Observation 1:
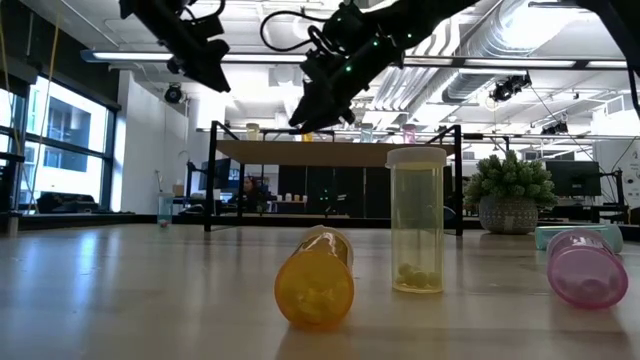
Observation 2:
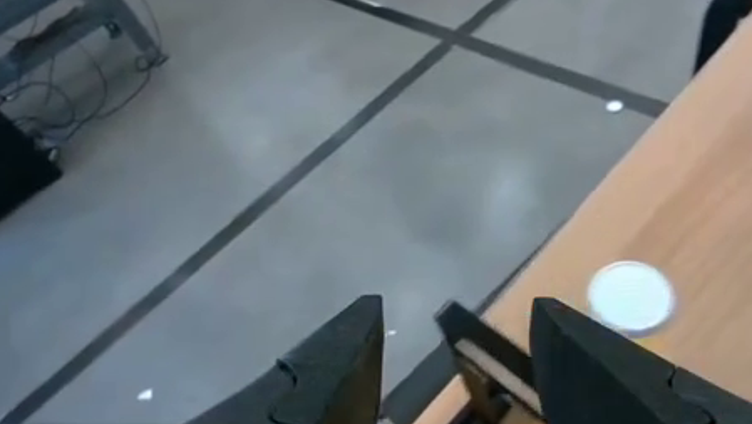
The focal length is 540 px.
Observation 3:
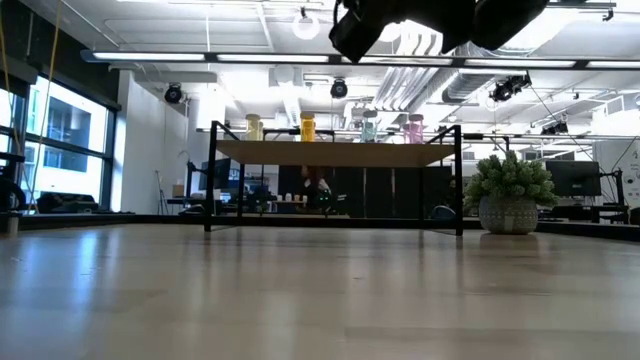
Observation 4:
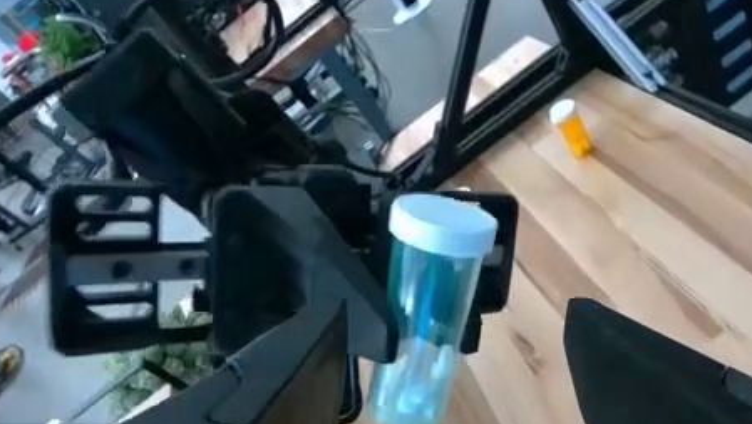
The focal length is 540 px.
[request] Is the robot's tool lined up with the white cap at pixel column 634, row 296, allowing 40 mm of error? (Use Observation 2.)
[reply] no
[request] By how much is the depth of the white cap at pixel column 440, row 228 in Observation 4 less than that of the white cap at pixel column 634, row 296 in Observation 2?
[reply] 67 mm
